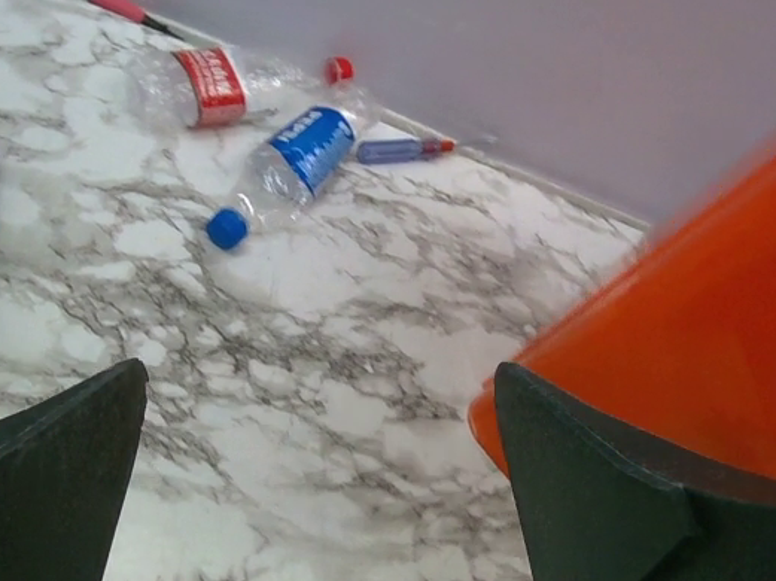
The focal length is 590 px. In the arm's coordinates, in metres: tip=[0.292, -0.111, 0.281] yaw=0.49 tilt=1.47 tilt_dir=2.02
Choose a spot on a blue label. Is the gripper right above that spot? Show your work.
Blue label: at (313, 145)
Spot straight below the gripper: (169, 557)
Error right in the image ≈ 0.063 m
Error up in the image ≈ 0.337 m
Image right, in the arm's axes = (cos(yaw), sin(yaw)) = (cos(0.49), sin(0.49)) = (0.882, 0.471)
Image up, in the arm's axes = (-sin(yaw), cos(yaw)) = (-0.471, 0.882)
Move = error right · image right + error up · image up = 0.063 · (0.882, 0.471) + 0.337 · (-0.471, 0.882) = (-0.103, 0.327) m
Goal = tip + move = (0.292, -0.111) + (-0.103, 0.327) = (0.189, 0.216) m
Length of the move = √((-0.103)² + 0.327²) = 0.343 m
Lined up (within 0.02 m)? 0.343 ≥ 0.02, so no
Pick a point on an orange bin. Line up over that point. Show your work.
Orange bin: at (693, 347)
Spot straight below the gripper: (169, 557)
Error right in the image ≈ 0.232 m
Error up in the image ≈ 0.085 m
Image right, in the arm's axes = (cos(yaw), sin(yaw)) = (cos(0.49), sin(0.49)) = (0.882, 0.471)
Image up, in the arm's axes = (-sin(yaw), cos(yaw)) = (-0.471, 0.882)
Move = error right · image right + error up · image up = 0.232 · (0.882, 0.471) + 0.085 · (-0.471, 0.882) = (0.165, 0.184) m
Goal = tip + move = (0.292, -0.111) + (0.165, 0.184) = (0.457, 0.073) m
Length of the move = √(0.165² + 0.184²) = 0.247 m
Lined up to begin with (within 0.02 m)? 0.247 ≥ 0.02, so no
